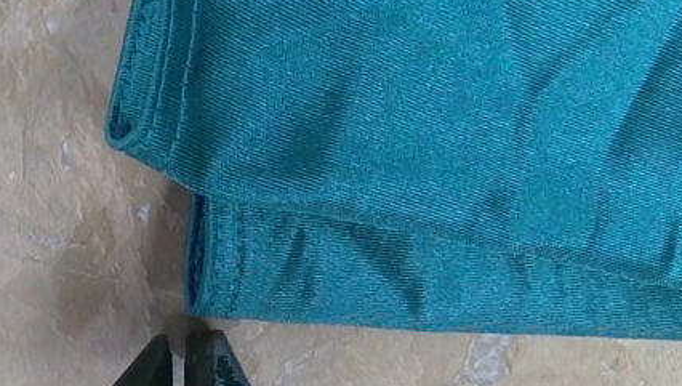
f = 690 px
Roughly how far is the spot at x=292, y=204 from the spot at x=260, y=148 in the actual scene? [m]
Answer:
0.012 m.
For this image, determine the depth of the spot at x=204, y=159. [m]
Answer:
0.115 m.
Which sits in front relative to the camera, the spot at x=221, y=152 or the spot at x=455, y=367?
Answer:
The spot at x=221, y=152.
Next: the spot at x=506, y=381 or the spot at x=260, y=148, which is closer to the camera?
Answer:
The spot at x=260, y=148.
In this image, which is closer: the spot at x=292, y=204 or the spot at x=492, y=340?
Answer:
The spot at x=292, y=204.
what's the real distance the spot at x=221, y=152 to the spot at x=455, y=367
[m]
Answer:
0.086 m.
How far from the spot at x=506, y=381 is the spot at x=492, y=340? [m]
Answer:
0.014 m.
